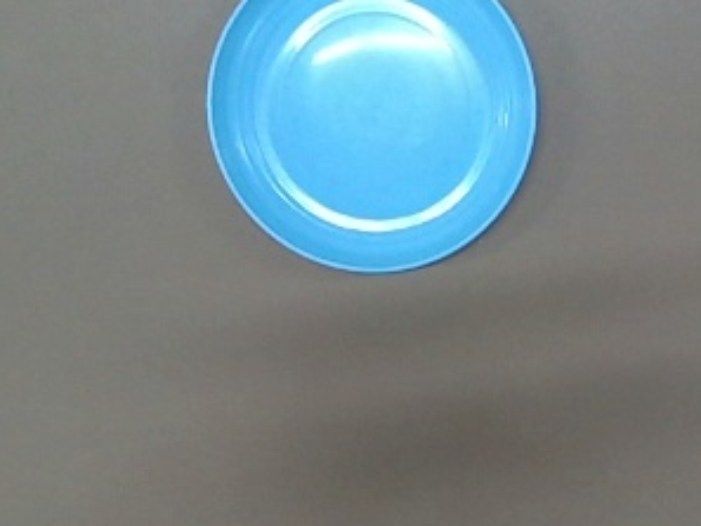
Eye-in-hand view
Estimate depth: the point at 182,300. Measure in cm. A rough figure will do. Write numbers in words. sixty-one centimetres
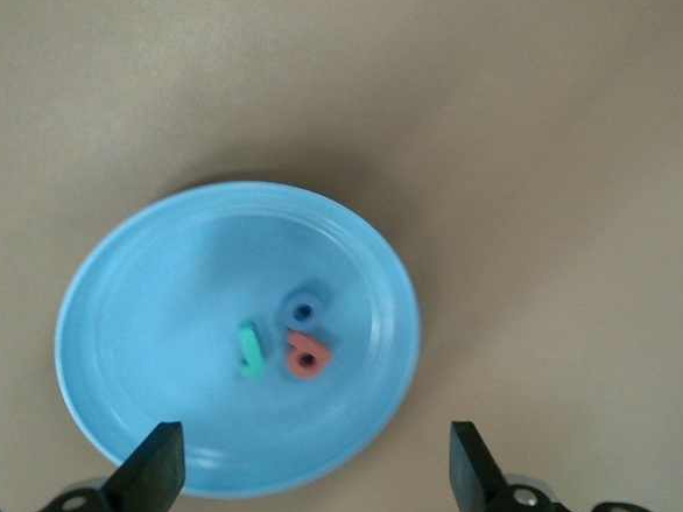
Estimate depth: the point at 13,369. Measure in cm. A rough figure will do. Write numbers in words. twenty-five centimetres
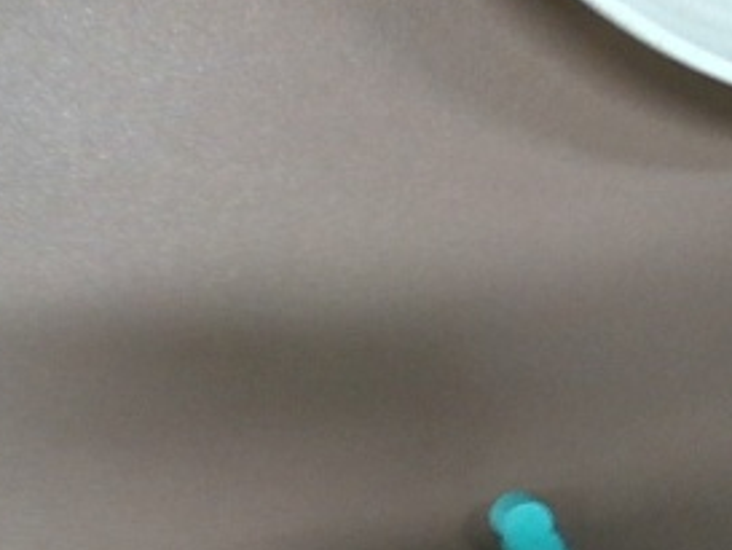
Estimate depth: the point at 366,524. Measure in cm. A rough figure will do. Write numbers in words. nineteen centimetres
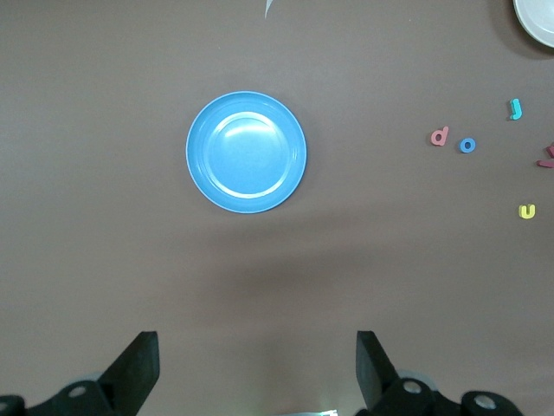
Estimate depth: the point at 491,346. Measure in cm. A rough figure will do. Write numbers in words. sixty-four centimetres
